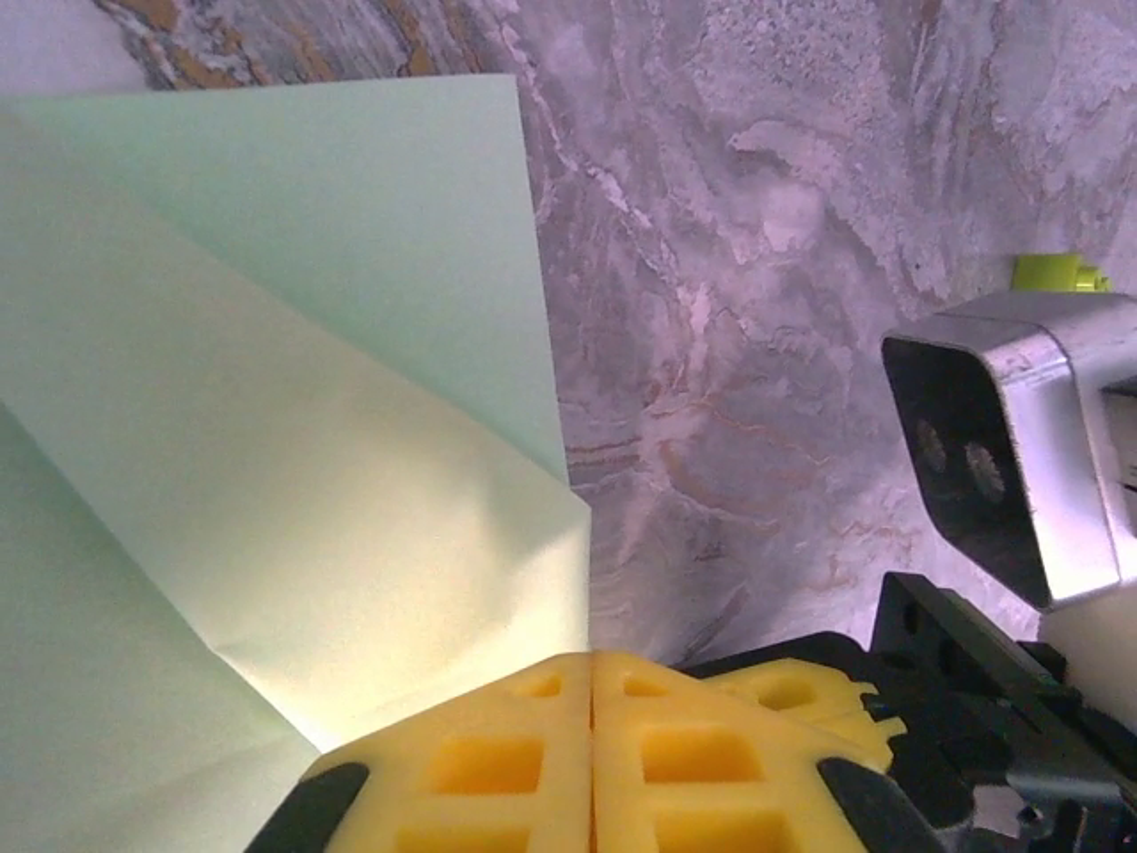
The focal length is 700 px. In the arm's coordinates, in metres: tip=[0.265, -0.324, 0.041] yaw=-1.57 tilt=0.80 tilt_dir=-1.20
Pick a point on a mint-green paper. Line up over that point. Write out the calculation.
Mint-green paper: at (320, 498)
Going straight down, the gripper lands at: (487, 632)
Offset right in the image ≈ -0.025 m
Offset up in the image ≈ 0.026 m
Image right, in the arm's axes = (cos(yaw), sin(yaw)) = (cos(-1.57), sin(-1.57)) = (0.001, -1.000)
Image up, in the arm's axes = (-sin(yaw), cos(yaw)) = (1.000, 0.001)
Move = offset right × image right + offset up × image up = -0.025 × (0.001, -1.000) + 0.026 × (1.000, 0.001) = (0.026, 0.025) m
Goal = tip + move = (0.265, -0.324) + (0.026, 0.025) = (0.291, -0.299) m
Distance to move = √(0.026² + 0.025²) = 0.036 m
Lined up before the move (within 0.02 m)? 0.036 ≥ 0.02, so no
